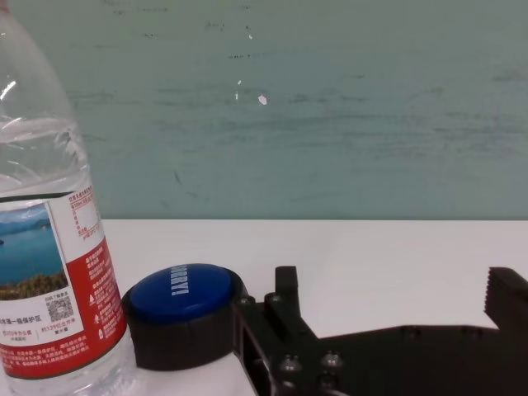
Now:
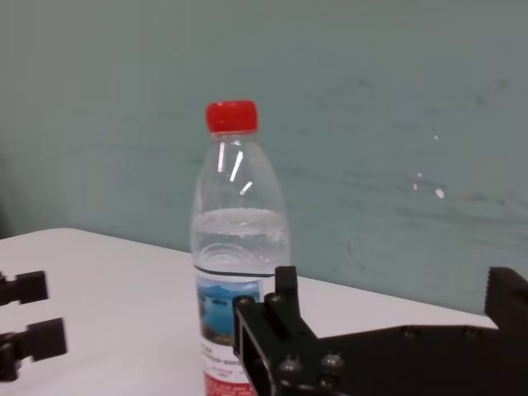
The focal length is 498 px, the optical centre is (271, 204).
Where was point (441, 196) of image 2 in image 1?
[265, 103]
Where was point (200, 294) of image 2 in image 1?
out of view
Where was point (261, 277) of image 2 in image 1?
[48, 198]
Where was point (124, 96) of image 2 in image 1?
out of view
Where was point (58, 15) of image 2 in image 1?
out of view
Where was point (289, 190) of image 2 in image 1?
[95, 121]
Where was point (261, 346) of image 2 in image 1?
on the gripper
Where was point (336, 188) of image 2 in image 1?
[150, 110]
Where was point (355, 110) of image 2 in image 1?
[157, 13]
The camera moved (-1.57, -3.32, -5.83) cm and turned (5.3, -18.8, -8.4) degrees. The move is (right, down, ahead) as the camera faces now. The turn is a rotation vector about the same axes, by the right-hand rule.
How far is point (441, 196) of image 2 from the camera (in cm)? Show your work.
In image 1: (265, 103)
Lens distortion: small
Corrected for the turn = (265, 103) rotated by (-5.3, 18.8, 8.4) degrees = (445, 159)
Disparity in y = 159 - 196 = -37 px
Pixels from centre = 159 - 204 = -45 px
Depth = (focal length × move down - pixels from centre × move ahead) / disparity = (498 × (-3.32) - (-45) × (-5.83)) / (-37) = (-1653.36 - 262.35) / (-37) = -1915.71 / (-37) = 51.8 cm
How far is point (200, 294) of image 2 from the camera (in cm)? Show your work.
In image 1: out of view, so can't triangulate
Estimated depth ≈ 31.4 cm
